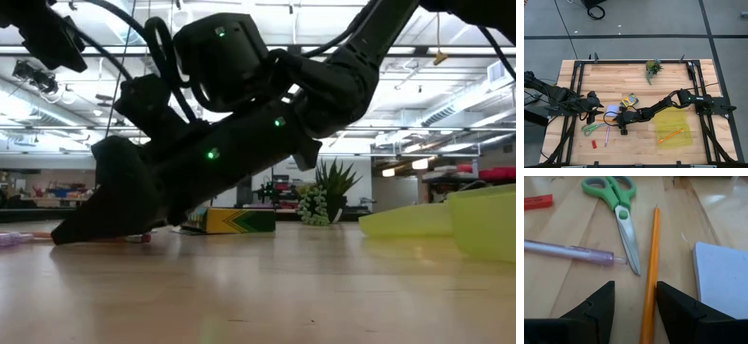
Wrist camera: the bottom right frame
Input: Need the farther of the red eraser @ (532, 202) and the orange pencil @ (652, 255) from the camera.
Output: The red eraser
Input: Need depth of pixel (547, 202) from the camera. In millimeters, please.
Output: Approx. 184 millimeters
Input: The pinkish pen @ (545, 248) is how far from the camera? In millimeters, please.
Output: Approx. 131 millimeters
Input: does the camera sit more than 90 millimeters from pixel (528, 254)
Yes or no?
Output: Yes
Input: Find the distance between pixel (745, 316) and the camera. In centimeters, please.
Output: Approx. 10.4 centimeters
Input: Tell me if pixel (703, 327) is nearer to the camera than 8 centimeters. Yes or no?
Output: Yes
